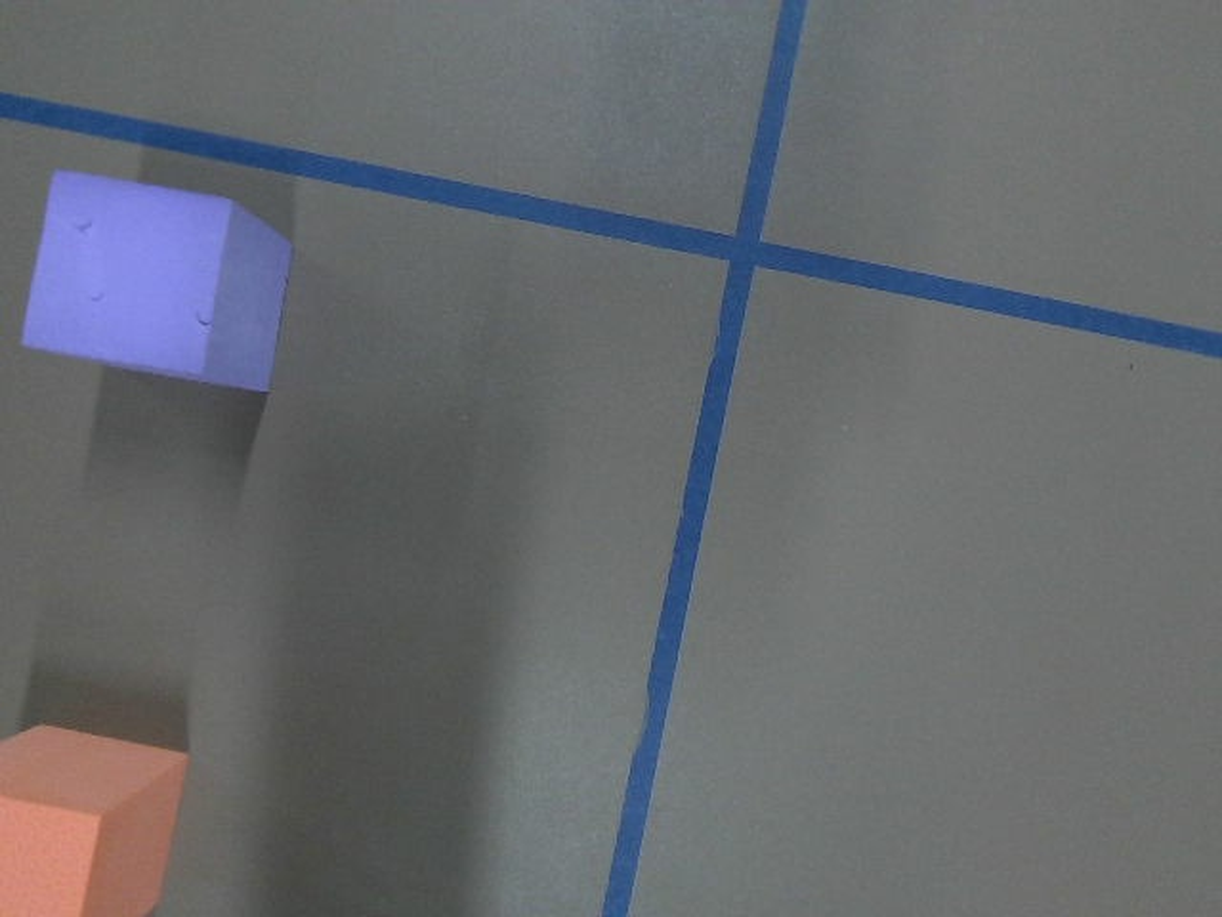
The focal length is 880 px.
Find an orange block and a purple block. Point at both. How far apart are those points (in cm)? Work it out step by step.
Orange block: at (86, 801), depth ≈ 29.9 cm
Purple block: at (163, 281), depth ≈ 29.4 cm
Offset in the image plane ≈ 17.8 cm
Depth offset = 29.9 - 29.4 = 0.5 cm
Distance = √(offset in the image plane² + depth offset²) = √(17.8² + 0.5²) = 17.8 cm
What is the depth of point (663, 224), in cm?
36.0
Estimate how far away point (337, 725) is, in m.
0.354
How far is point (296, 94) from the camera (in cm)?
35.7
